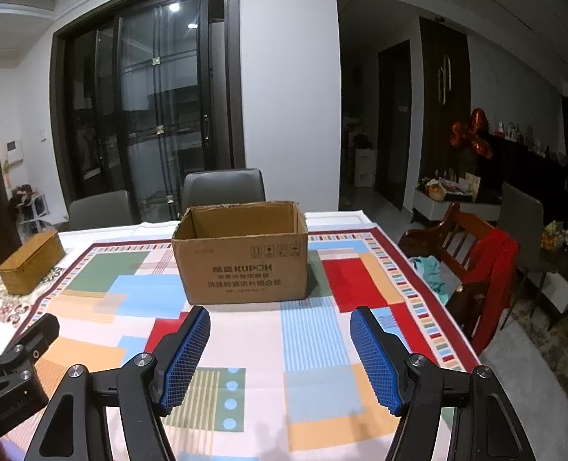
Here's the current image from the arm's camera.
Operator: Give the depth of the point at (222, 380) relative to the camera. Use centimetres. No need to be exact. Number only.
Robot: 31
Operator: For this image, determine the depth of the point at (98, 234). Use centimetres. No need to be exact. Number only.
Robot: 78
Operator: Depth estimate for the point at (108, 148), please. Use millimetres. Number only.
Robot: 1494
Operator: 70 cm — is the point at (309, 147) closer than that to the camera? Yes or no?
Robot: no
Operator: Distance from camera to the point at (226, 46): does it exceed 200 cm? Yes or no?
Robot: no
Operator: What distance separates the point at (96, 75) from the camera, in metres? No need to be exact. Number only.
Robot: 1.21
